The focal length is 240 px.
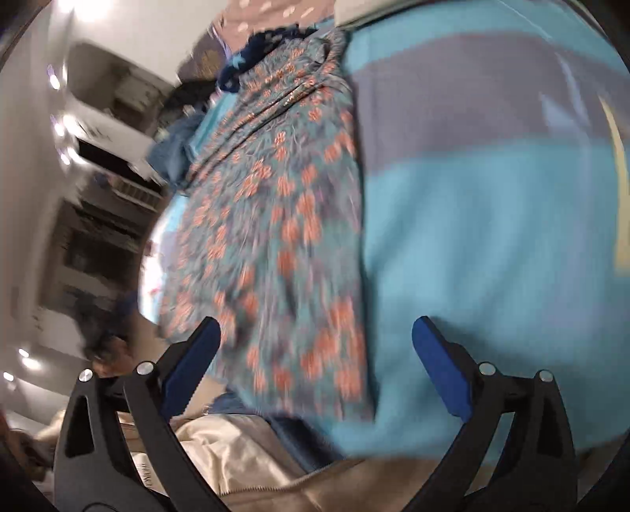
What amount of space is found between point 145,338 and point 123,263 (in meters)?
2.765

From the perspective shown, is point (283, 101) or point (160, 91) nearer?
point (283, 101)

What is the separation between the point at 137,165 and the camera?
255.0 cm

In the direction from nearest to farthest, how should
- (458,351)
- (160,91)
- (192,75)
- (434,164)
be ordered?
(458,351) → (434,164) → (192,75) → (160,91)

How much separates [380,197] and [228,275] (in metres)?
0.152

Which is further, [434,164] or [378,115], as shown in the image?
[378,115]

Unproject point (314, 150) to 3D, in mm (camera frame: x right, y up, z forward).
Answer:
(-1, 84, 196)

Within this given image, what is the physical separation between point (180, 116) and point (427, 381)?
1612 millimetres

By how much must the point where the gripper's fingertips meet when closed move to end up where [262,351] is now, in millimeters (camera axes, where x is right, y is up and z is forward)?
(-40, -37, 30)

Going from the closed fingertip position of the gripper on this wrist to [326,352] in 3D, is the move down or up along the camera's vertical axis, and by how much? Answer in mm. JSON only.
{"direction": "down", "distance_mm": 22}

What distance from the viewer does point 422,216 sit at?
120 mm

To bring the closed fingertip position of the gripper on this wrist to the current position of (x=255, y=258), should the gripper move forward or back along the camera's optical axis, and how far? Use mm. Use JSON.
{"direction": "forward", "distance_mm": 65}

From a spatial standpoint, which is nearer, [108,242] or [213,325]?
[213,325]

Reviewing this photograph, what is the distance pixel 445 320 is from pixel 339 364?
0.199 feet

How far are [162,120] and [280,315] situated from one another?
164.9 cm

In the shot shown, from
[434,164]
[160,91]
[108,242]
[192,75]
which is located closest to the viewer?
[434,164]

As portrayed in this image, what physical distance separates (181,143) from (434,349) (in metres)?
1.199

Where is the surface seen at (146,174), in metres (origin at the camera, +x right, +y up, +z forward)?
(-2.389, 1.039, 2.679)

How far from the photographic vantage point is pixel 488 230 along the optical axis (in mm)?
93

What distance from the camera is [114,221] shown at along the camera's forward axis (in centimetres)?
354.4

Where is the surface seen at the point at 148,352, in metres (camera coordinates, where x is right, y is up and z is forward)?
(-1.951, -1.210, 2.130)

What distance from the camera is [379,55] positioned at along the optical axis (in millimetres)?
190

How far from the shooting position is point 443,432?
8.1 centimetres

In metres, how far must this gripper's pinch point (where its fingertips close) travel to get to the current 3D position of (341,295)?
0.017

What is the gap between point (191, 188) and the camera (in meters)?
0.431

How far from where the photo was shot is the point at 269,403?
0.483 feet

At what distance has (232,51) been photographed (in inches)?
37.54
